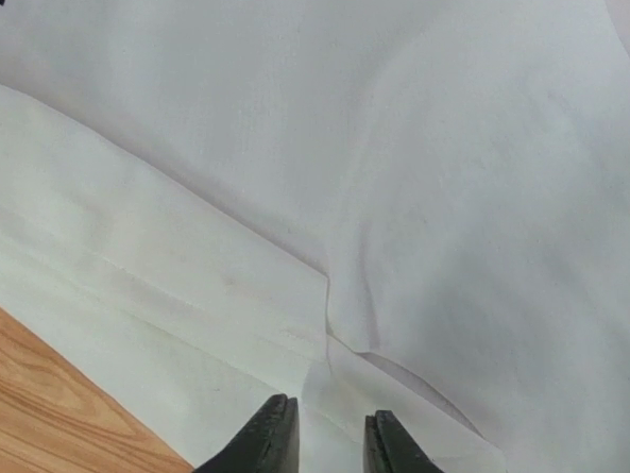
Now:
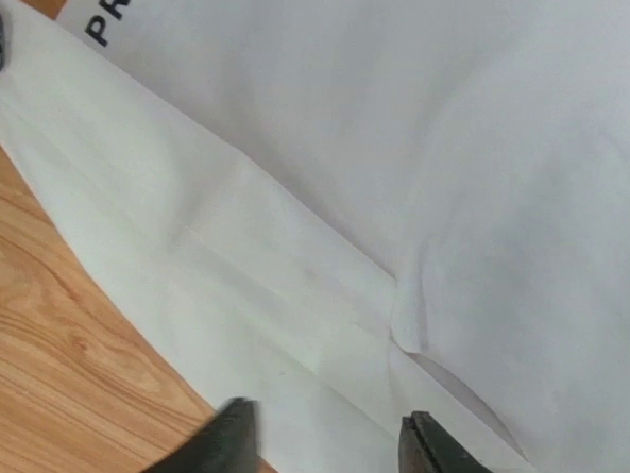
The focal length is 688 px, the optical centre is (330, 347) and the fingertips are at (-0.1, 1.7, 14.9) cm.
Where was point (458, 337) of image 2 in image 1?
[411, 332]
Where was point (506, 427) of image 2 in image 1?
[471, 422]
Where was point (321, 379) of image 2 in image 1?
[271, 387]
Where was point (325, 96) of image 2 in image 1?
[237, 78]
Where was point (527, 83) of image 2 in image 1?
[463, 46]
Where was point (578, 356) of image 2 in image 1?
[544, 341]
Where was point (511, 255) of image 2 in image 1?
[460, 238]
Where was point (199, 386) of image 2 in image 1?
[124, 401]
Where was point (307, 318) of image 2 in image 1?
[238, 328]
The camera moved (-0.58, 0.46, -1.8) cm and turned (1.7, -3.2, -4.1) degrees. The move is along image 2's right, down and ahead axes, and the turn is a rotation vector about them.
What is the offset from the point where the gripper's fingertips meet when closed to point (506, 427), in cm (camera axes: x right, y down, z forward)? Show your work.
In image 1: (471, 422)
Lens distortion: small
Corrected for the turn = (471, 422) rotated by (-1.7, 3.2, 4.1) degrees = (506, 455)
Disparity in y = 455 - 427 = 28 px
Pixels from centre = 455 - 347 = 108 px
Depth = (focal length * move down - pixels from centre * move ahead) / disparity = (688 * 0.46 - 108 * (-1.8)) / 28 = (316.48 - (-194.4)) / 28 = 510.88 / 28 = 18.2 cm
Right of the camera = (x - centre x) * depth / focal length = (506 - 330) * 18.2 / 688 = 4.7 cm
Down from the camera = (y - centre y) * depth / focal length = (427 - 347) * 18.2 / 688 = 2.1 cm
From the fingertips = (right, down, depth) - fingertips = (4.7, 2.1, 18.2) - (-0.1, 1.7, 14.9) = (4.8, 0.4, 3.3) cm
Between the fingers? no
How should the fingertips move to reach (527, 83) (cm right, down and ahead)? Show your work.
In image 1: (463, 46)
Lens distortion: small
Corrected for the turn = (463, 46) rotated by (-1.7, 3.2, 4.1) degrees = (522, 78)
Disparity in x = 522 - 527 = -5 px, too small to triangulate
Depth by eye ≈ 16.4 cm
Right of the camera = (x - centre x) * depth / focal length = (527 - 330) * 16.4 / 688 = 4.7 cm
Down from the camera = (y - centre y) * depth / focal length = (83 - 347) * 16.4 / 688 = -6.3 cm
From the fingertips = (right, down, depth) - fingertips = (4.7, -6.3, 16.4) - (-0.1, 1.7, 14.9) = (4.8, -8.0, 1.5) cm
Between the fingers? no
